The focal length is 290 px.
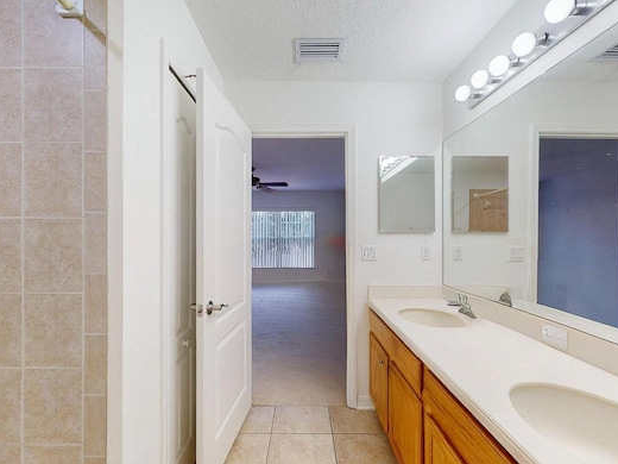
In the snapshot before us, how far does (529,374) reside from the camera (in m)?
0.95

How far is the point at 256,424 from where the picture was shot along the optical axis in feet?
6.33

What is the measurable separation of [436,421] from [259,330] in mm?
3327

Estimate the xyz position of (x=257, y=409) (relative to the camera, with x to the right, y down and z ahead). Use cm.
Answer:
(-38, 128, 209)

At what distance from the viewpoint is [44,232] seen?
93 centimetres

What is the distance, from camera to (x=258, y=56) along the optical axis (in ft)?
6.07

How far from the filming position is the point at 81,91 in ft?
3.05

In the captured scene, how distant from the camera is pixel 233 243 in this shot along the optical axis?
167 cm

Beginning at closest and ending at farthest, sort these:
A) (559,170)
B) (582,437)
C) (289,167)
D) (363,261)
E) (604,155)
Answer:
(582,437) < (604,155) < (559,170) < (363,261) < (289,167)

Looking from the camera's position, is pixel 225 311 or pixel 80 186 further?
pixel 225 311

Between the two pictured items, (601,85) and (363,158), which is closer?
(601,85)

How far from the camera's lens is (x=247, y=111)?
2115mm

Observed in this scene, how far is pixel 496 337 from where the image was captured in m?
1.31

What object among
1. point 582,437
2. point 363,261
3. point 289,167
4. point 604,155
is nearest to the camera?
point 582,437

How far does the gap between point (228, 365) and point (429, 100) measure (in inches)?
87.6

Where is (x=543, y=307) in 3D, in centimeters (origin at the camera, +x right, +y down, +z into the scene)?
(100, 32, 129)

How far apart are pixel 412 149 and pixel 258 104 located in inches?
46.1

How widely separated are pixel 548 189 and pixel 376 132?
1.15m

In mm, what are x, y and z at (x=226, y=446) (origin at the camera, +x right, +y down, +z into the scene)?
(-447, 1150, 1549)

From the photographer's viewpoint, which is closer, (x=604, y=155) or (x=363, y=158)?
(x=604, y=155)

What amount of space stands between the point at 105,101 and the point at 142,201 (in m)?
0.33

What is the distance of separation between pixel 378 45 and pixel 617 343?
1753mm

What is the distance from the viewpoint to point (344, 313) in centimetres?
503
